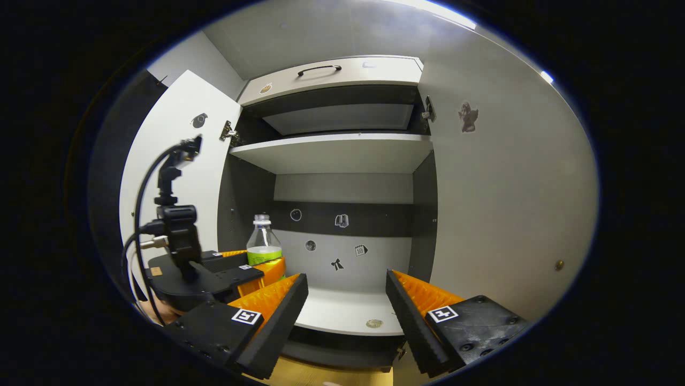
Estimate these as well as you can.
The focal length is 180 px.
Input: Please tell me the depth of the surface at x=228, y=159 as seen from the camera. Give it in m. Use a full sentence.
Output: The distance between the camera and the surface at x=228, y=159 comes out to 0.362 m.
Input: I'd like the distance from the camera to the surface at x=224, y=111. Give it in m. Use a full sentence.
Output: The estimated depth of the surface at x=224, y=111 from the camera is 0.302 m.
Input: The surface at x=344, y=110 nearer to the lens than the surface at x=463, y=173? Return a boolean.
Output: False
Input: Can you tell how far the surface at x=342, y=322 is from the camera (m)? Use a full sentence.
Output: The distance between the camera and the surface at x=342, y=322 comes out to 0.298 m.
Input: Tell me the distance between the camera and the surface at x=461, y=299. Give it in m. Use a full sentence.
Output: In this image, the depth of the surface at x=461, y=299 is roughly 0.071 m.
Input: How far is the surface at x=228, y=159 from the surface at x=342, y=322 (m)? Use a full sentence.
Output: Taking depth into account, the surface at x=228, y=159 and the surface at x=342, y=322 are 0.535 m apart.
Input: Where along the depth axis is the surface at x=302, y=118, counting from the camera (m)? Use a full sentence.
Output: From the lens, the surface at x=302, y=118 is about 0.490 m away.
